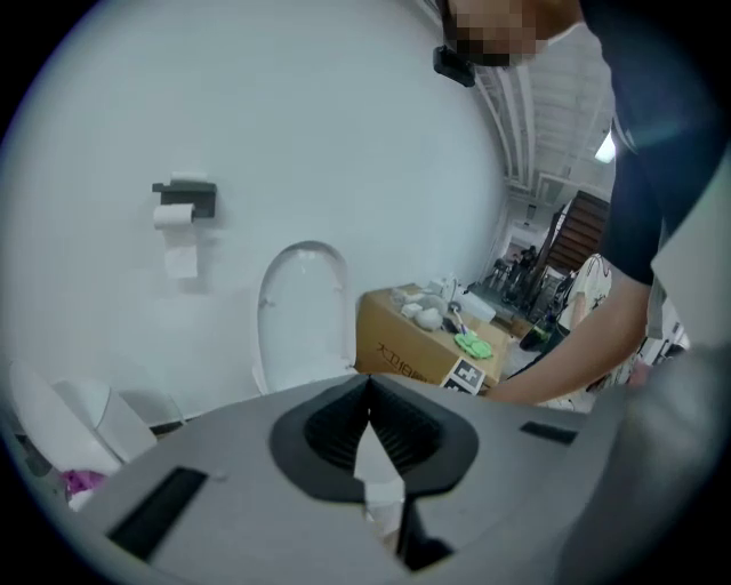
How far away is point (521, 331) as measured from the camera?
2122 mm

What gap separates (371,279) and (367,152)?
0.649 meters

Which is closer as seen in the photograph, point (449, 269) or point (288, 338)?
point (288, 338)

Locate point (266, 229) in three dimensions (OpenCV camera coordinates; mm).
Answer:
(-326, -209, 521)

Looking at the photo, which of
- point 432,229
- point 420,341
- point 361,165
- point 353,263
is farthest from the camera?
point 432,229

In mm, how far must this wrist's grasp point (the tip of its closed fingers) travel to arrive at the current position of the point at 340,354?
648

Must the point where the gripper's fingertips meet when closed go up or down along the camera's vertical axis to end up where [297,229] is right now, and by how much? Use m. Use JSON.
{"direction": "up", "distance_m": 0.282}

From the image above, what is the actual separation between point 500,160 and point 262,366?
11.031ft

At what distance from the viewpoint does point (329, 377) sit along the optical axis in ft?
2.058

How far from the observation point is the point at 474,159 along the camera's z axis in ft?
4.028

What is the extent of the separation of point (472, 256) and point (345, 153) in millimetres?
2381

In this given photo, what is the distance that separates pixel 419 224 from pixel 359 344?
88.5 cm

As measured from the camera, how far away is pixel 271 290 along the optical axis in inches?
17.38

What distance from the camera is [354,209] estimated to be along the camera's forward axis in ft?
2.356

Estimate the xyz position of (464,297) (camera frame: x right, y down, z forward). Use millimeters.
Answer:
(1175, 80, 1844)

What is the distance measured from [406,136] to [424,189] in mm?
350

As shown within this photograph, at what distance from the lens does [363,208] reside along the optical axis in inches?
29.43

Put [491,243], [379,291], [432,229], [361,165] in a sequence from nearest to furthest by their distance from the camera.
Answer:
[361,165]
[379,291]
[432,229]
[491,243]

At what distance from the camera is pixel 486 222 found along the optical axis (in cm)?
213.9

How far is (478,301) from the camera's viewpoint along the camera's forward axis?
6.274 feet

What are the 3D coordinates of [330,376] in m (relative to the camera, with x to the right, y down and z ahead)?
(-0.129, 0.339, 0.633)

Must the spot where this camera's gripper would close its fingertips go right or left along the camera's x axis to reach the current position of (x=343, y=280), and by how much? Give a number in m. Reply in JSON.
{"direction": "left", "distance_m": 0.080}

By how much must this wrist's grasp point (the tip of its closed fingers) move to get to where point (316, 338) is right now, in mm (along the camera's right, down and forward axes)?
(-176, 121, 491)

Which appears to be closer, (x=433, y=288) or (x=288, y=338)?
(x=288, y=338)

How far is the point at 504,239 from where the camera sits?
10.978 feet

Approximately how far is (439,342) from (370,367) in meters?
0.487

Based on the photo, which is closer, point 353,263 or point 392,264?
point 353,263
